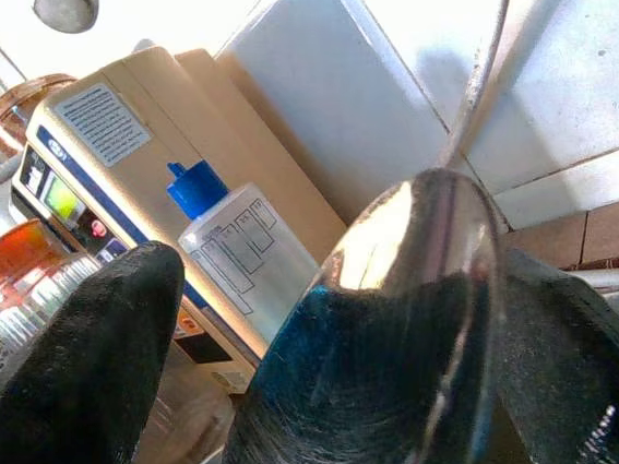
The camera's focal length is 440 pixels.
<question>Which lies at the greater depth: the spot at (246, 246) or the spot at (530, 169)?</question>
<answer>The spot at (530, 169)</answer>
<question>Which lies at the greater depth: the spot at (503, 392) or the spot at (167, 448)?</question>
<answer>The spot at (167, 448)</answer>
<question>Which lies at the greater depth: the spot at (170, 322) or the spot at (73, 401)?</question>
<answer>The spot at (170, 322)</answer>
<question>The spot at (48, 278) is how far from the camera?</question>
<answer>34.1 centimetres</answer>
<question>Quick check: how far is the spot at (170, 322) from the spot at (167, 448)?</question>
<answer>35.4 centimetres</answer>
